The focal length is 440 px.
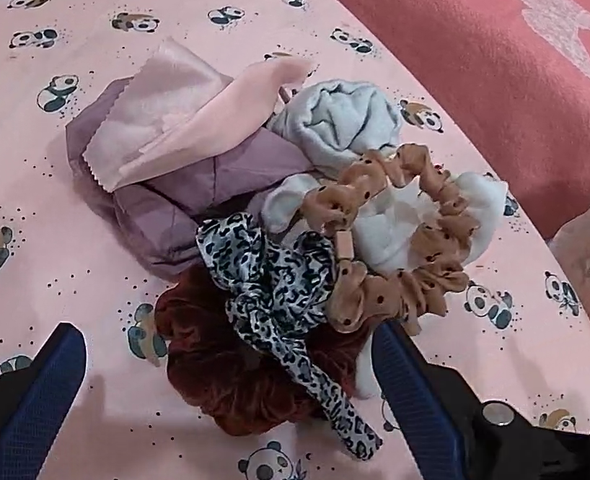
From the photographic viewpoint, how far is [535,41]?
36.2 cm

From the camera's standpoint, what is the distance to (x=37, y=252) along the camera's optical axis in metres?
0.179

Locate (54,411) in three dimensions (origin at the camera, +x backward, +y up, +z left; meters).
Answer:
(-0.089, -0.042, 0.056)

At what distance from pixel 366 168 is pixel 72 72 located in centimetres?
19.5

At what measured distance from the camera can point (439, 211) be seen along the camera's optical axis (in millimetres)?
171

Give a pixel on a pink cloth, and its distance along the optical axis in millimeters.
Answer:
[192, 125], 159 millimeters

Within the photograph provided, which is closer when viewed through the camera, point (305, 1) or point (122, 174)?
point (122, 174)

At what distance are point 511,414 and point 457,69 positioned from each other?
0.407 metres

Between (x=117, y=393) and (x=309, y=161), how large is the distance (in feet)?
0.438

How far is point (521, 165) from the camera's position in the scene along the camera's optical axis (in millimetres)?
422

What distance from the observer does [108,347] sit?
6.69 inches

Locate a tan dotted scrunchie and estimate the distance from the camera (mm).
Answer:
(401, 240), 174 mm

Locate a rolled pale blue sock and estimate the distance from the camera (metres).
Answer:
(336, 125), 0.193 metres

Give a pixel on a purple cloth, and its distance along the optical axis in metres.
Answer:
(163, 211), 0.181 metres

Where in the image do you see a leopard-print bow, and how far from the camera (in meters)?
[271, 291], 0.156 meters

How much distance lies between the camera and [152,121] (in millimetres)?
165

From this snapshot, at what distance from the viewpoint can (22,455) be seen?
7.0 centimetres

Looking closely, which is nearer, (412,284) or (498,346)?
(412,284)

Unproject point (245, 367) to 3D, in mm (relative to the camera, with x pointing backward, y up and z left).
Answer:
(-163, -48, 18)

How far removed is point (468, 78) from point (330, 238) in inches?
13.25

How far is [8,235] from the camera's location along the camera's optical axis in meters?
0.178

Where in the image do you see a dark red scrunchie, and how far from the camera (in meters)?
(221,385), 0.158 meters
